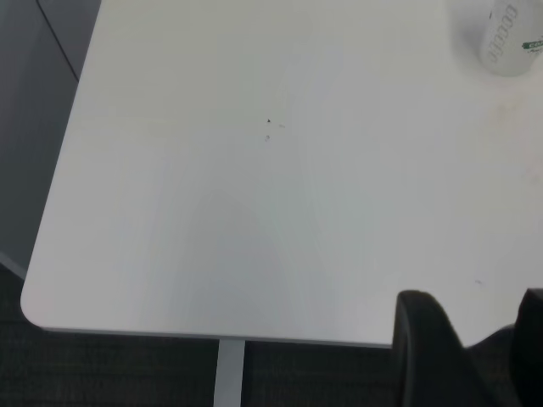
The camera sees point [2, 69] at a depth of 33.0 inches.
The camera depth at point [331, 361] is 51.8 inches.
The distance between the lens and point [319, 327] is 18.4 inches.
The z-distance from the camera to point [323, 58] is 23.7 inches.
A straight line from point [189, 354] to point [331, 361] would be 14.3 inches long.
Point [168, 83] has a depth from the camera of 23.3 inches.
Relative to the camera, point [189, 354] sits at a depth of 52.8 inches.
